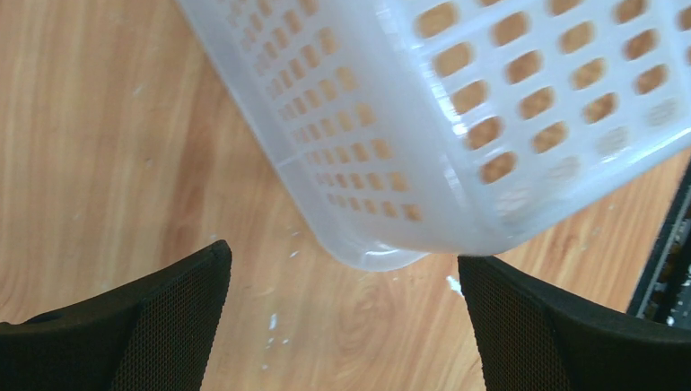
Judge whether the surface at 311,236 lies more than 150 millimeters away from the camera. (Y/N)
Y
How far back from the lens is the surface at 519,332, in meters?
0.096 meters or so.
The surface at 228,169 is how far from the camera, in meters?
Depth: 0.183 meters.
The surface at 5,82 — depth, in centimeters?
That's 16.1 centimeters.
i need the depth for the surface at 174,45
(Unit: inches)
Depth: 6.7 inches.
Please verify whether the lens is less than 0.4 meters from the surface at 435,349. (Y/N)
Y
